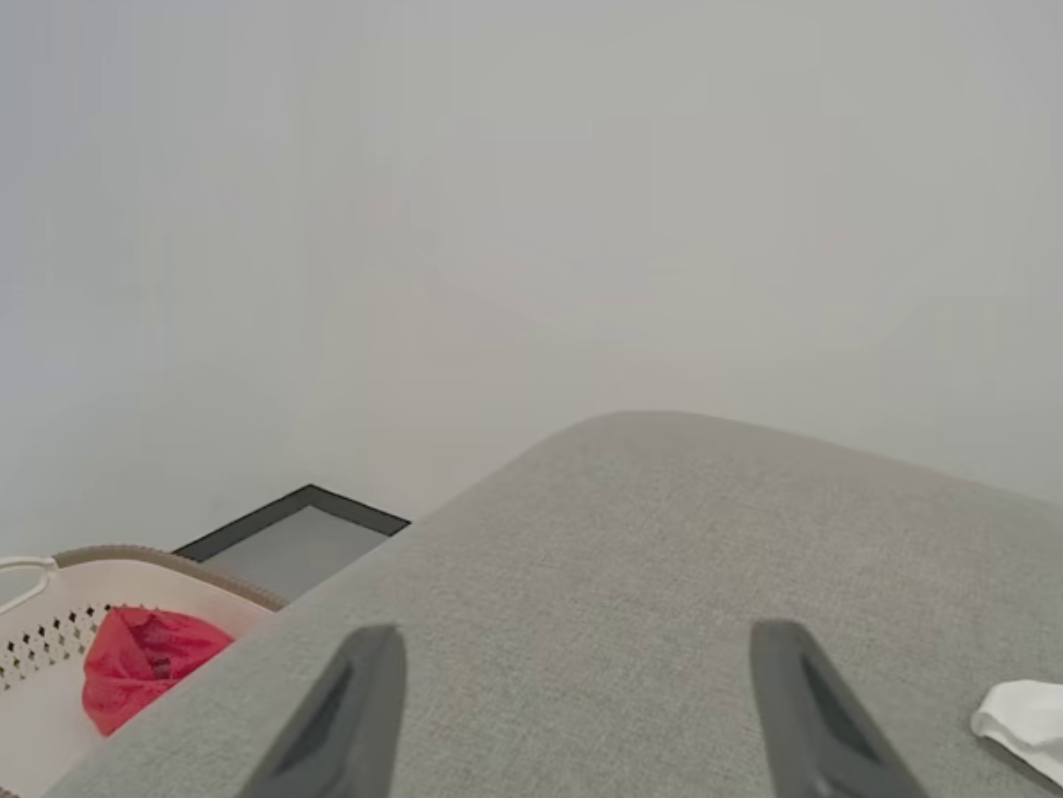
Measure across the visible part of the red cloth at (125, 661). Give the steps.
Physical span ≈ 8.9 cm
Edges: (82, 694), (186, 616)
Span in pixels = √((186 - 82)² + (694 - 616)²) = 130 px
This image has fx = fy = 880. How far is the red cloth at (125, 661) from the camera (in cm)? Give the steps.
Distance from the camera = focal length · physical span / span in pixels = 880 · 8.9 / 130 = 60.2 cm
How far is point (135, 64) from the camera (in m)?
0.74
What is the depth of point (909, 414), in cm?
75.2
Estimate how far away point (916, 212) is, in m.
0.68
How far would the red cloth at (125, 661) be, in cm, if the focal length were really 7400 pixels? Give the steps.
Distance from the camera = focal length · physical span / span in pixels = 7400 · 8.9 / 130 = 506.6 cm
